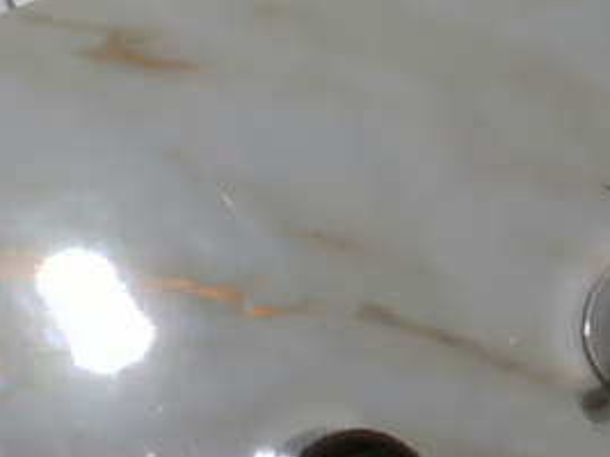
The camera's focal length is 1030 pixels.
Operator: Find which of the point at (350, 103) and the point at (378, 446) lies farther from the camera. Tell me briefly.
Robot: The point at (350, 103) is farther.
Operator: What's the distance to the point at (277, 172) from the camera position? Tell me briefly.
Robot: It's roughly 42.6 cm from the lens.
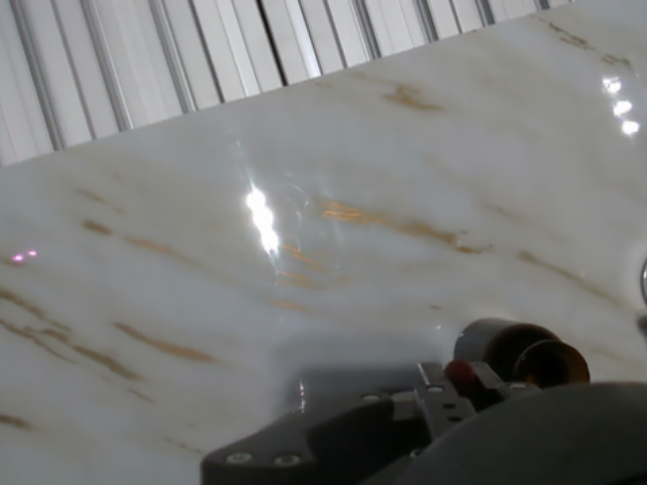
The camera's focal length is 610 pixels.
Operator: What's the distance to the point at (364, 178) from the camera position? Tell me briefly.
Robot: It's roughly 43.7 cm from the lens.
